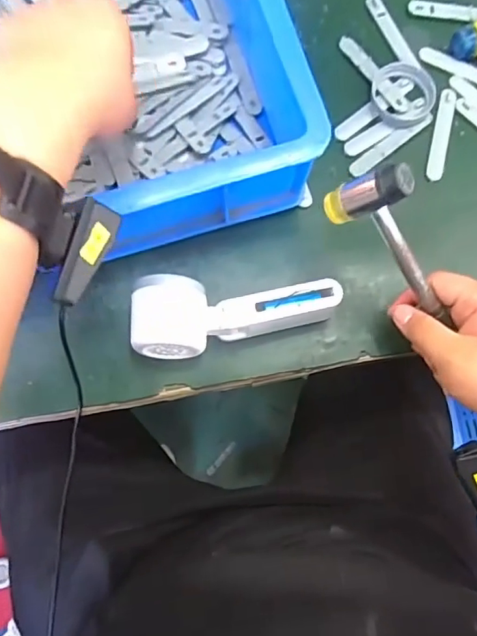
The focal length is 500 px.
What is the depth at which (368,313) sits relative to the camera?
0.440 m

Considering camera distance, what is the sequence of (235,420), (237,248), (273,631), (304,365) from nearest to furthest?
(273,631) → (304,365) → (237,248) → (235,420)

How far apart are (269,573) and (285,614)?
0.049 meters

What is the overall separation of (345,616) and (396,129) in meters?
0.423

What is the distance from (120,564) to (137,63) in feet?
1.493

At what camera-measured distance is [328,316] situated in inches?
17.46

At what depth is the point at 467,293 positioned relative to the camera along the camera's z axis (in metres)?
0.369

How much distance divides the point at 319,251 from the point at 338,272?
0.087 ft

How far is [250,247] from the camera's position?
1.545ft

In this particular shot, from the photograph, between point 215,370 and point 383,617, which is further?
point 215,370

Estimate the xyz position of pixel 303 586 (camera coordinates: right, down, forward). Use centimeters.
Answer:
(4.6, 19.2, 32.8)

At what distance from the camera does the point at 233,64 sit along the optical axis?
0.513 meters

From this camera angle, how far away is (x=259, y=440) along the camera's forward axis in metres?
1.102

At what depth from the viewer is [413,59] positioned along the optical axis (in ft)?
1.692

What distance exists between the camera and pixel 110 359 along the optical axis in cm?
44.3

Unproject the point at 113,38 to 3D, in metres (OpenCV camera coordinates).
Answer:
(-0.077, -0.172, 0.362)

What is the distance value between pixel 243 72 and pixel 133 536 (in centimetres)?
44.9

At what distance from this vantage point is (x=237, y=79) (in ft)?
1.641

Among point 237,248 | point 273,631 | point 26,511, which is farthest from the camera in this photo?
point 26,511

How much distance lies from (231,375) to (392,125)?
27.8 cm

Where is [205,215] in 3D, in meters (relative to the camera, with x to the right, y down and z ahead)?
(-0.026, -0.082, 0.447)

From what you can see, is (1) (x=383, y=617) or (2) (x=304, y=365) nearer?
(1) (x=383, y=617)
